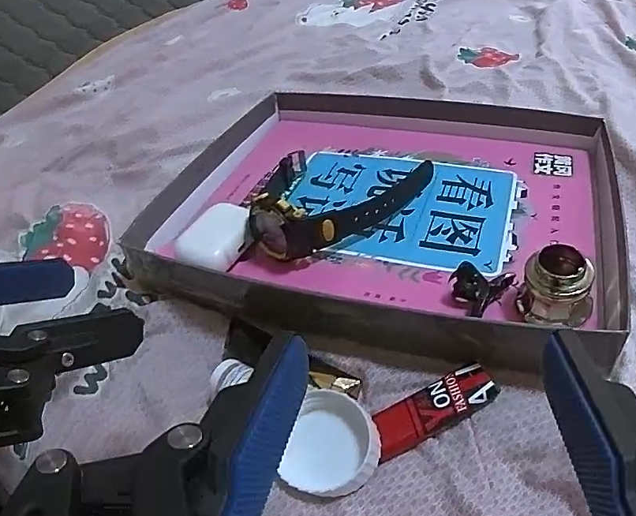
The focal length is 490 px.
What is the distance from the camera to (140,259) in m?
0.302

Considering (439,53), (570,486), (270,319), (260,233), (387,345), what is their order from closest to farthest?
(570,486) < (387,345) < (270,319) < (260,233) < (439,53)

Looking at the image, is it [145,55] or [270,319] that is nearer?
[270,319]

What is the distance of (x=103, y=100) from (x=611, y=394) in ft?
2.026

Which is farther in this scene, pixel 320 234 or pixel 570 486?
pixel 320 234

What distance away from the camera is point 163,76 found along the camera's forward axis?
1.894 feet

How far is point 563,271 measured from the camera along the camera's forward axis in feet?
0.711

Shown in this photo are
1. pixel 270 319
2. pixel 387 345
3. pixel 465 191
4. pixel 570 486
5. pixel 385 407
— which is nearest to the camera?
pixel 570 486

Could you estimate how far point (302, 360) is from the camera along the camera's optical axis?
0.405 ft

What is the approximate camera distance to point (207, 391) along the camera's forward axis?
0.862 ft

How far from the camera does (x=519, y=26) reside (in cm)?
55.5

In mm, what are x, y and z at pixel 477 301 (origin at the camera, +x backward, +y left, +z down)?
(-242, -82, 23)

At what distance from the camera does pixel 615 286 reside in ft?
0.734

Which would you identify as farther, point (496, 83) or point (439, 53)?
point (439, 53)

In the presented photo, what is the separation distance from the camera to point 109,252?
0.341 metres

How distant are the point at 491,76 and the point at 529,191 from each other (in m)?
0.210

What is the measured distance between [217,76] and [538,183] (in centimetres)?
40.7

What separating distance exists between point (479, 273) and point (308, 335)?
10.1 cm

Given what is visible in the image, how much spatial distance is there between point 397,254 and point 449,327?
8.4 centimetres

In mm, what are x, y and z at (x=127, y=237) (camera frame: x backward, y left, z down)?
(-312, 131, -12)

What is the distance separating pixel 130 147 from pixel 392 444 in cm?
38.7

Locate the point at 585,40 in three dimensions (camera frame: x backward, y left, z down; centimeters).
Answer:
(-50.7, -33.4, -28.1)

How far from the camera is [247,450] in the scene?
0.085m
